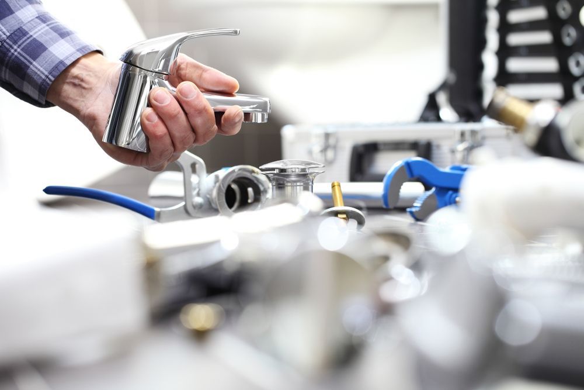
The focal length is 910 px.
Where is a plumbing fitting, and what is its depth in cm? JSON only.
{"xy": [291, 177], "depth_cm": 92.7}
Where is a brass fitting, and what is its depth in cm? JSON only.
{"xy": [338, 198], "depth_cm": 98.6}
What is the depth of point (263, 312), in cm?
64.3
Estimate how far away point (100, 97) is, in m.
1.269
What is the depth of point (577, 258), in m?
0.671
